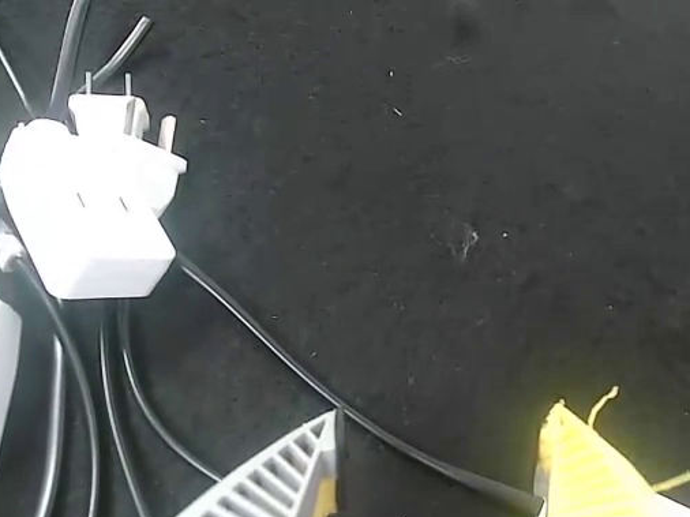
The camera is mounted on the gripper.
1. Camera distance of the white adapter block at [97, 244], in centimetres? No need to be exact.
Somewhere near 16 cm.
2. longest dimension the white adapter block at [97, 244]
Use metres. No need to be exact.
Probably 0.06 m.
